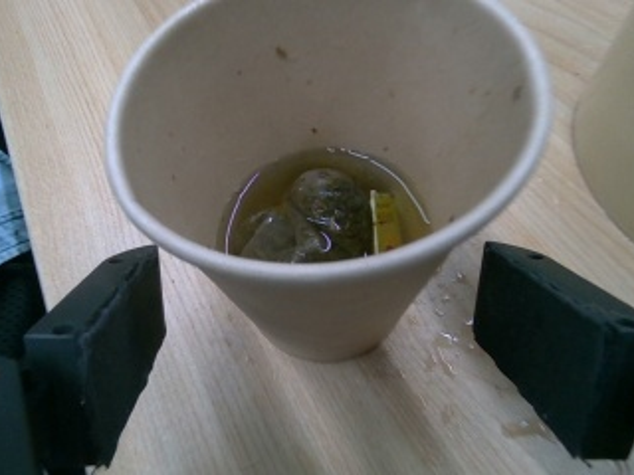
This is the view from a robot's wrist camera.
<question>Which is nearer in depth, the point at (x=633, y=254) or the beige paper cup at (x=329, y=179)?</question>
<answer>the beige paper cup at (x=329, y=179)</answer>
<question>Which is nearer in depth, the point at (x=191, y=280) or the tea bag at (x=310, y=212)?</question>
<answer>the tea bag at (x=310, y=212)</answer>
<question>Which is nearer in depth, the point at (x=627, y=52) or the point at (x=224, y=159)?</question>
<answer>the point at (x=224, y=159)</answer>
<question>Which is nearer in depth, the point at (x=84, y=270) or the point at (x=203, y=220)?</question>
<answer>the point at (x=203, y=220)</answer>
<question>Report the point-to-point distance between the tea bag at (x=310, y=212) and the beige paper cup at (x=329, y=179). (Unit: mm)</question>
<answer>11 mm</answer>
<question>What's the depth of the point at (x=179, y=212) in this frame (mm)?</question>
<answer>92 mm</answer>
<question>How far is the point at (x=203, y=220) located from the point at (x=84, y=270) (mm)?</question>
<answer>70 mm</answer>
